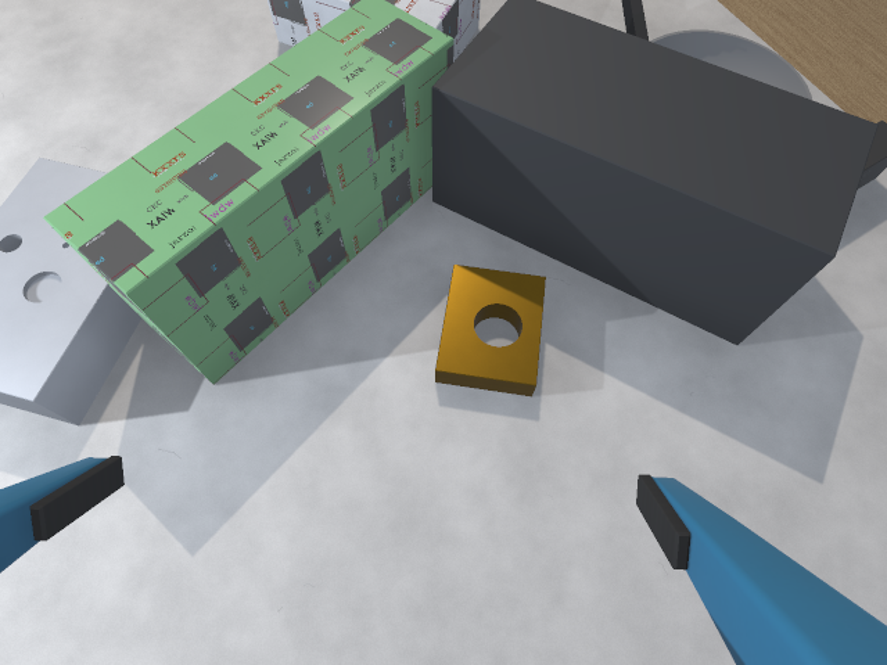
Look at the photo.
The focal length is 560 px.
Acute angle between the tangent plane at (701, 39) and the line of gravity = 29 deg
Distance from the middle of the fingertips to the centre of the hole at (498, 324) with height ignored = 16 cm
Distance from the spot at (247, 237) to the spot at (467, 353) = 16 cm
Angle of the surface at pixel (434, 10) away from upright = 90 deg
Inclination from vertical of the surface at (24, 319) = 90 deg
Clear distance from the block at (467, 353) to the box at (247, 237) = 7 cm
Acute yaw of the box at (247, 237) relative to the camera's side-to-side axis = 50 deg
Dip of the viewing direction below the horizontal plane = 63 deg
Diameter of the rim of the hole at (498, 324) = 3 cm
